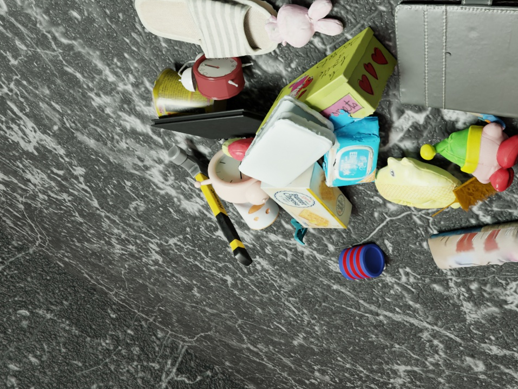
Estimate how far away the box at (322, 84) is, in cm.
76.9
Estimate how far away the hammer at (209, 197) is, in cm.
105.8
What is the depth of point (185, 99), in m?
0.88
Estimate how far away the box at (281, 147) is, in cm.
77.5
